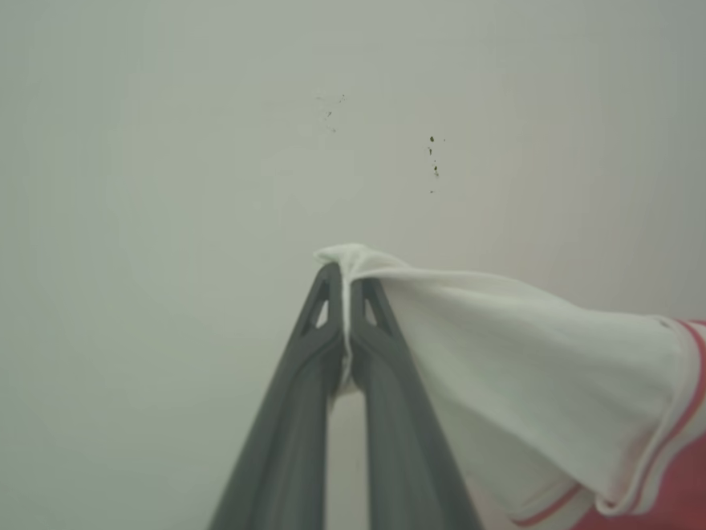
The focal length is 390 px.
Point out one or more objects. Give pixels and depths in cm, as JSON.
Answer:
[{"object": "pale wall", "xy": [91, 132], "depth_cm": 29.0}]

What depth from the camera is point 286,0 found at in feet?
1.02

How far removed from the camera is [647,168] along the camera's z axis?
1.078 ft

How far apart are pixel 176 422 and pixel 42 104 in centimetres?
30.4

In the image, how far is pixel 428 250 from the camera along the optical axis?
321 millimetres

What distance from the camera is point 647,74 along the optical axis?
33.1 cm

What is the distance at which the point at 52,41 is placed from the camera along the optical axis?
0.29 meters

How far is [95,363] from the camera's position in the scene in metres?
0.39

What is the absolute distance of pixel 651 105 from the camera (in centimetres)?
32.8

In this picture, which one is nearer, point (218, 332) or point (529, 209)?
point (529, 209)

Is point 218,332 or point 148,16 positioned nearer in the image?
point 148,16

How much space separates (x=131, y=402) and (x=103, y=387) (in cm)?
3.1

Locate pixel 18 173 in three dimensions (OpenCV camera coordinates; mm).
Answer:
(-246, -67, 285)

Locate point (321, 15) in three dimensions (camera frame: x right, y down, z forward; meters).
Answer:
(-0.026, -0.207, 0.313)

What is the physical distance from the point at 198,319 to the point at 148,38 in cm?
25.0

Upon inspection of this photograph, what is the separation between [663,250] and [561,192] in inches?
4.28

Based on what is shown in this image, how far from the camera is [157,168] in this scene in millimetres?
300
